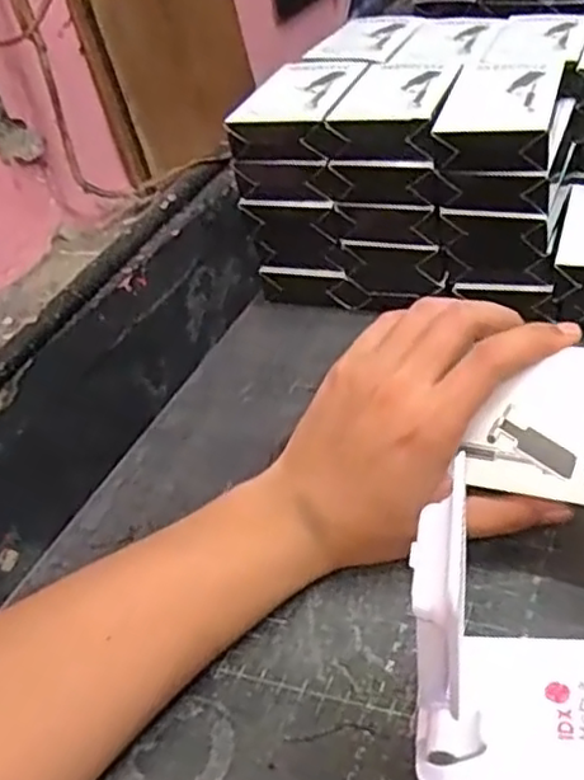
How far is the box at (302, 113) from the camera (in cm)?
55.0
